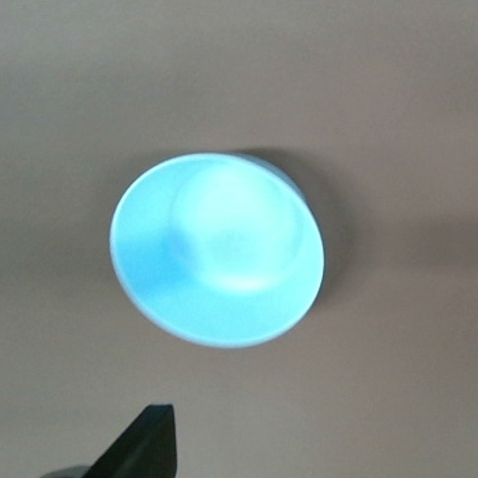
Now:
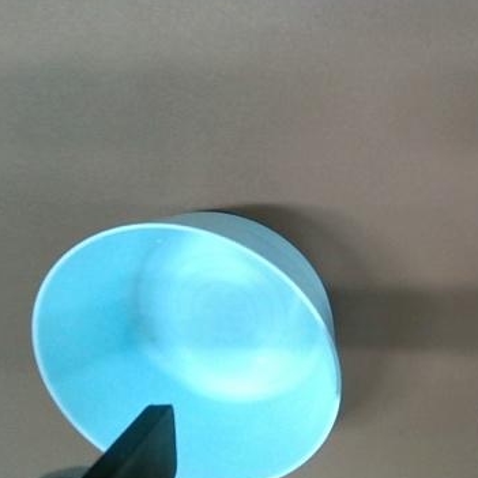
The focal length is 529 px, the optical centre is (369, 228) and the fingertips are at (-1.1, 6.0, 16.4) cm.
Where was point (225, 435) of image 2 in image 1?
[237, 314]
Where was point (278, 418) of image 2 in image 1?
[276, 301]
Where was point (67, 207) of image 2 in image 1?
[117, 154]
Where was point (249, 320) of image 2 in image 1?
[255, 232]
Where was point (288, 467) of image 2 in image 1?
[284, 325]
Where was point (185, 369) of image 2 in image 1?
[207, 270]
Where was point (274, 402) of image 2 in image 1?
[272, 290]
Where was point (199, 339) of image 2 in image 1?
[218, 248]
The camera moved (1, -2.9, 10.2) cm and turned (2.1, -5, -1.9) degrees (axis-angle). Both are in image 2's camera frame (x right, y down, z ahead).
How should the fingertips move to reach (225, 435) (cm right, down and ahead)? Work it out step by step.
In image 1: (237, 314)
Lens distortion: small
Without the rotation = (237, 314) rotated by (-2.1, 5, 1.9) degrees = (281, 329)
Disparity in y = 329 - 435 = -106 px
Pixels from centre = 329 - 228 = 101 px
Depth = (focal length * move down - pixels from centre * move ahead) / disparity = (529 * (-2.9) - 101 * 10.2) / (-106) = (-1534.1 - 1030.2) / (-106) = -2564.3 / (-106) = 24.2 cm
Right of the camera = (x - centre x) * depth / focal length = (225 - 369) * 24.2 / 529 = -6.6 cm
Down from the camera = (y - centre y) * depth / focal length = (435 - 228) * 24.2 / 529 = 9.5 cm
From the fingertips = (right, down, depth) - fingertips = (-6.6, 9.5, 24.2) - (-1.1, 6.0, 16.4) = (-5.5, 3.5, 7.8) cm
Would closing now pinch that exact spot? no
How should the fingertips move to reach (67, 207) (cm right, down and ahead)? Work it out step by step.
In image 1: (117, 154)
Lens distortion: small
Without the rotation = (117, 154) rotated by (-2.1, 5, 1.9) degrees = (175, 169)
Disparity in x = 175 - 67 = 108 px
Pixels from centre = 175 - 369 = -194 px
Depth = (focal length * move right - pixels from centre * move ahead) / disparity = (529 * 1 - (-194) * 10.2) / 108 = (529 - (-1978.8)) / 108 = 2507.8 / 108 = 23.2 cm
Right of the camera ~ -13.4 cm
Down from the camera ~ -0.9 cm
From the fingertips = (right, down, depth) - fingertips = (-13.4, -0.9, 23.2) - (-1.1, 6.0, 16.4) = (-12.3, -6.9, 6.8) cm
Would closing now pinch that exact spot? no
